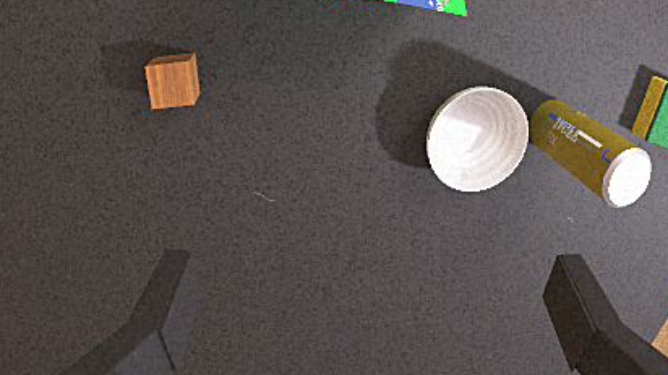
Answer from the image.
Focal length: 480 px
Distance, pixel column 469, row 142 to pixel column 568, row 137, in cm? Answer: 9.7
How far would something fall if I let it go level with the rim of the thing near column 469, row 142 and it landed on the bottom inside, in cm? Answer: 3.3
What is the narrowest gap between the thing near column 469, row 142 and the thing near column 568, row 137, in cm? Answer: 1.8
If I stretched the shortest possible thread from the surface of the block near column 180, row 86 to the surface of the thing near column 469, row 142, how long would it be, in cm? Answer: 19.6
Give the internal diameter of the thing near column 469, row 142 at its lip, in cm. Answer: 9.5
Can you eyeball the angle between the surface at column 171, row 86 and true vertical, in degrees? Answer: 90
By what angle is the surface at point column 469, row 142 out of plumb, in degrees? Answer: 89
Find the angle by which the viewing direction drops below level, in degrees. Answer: 62
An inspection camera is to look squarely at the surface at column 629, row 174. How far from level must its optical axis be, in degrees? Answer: 90
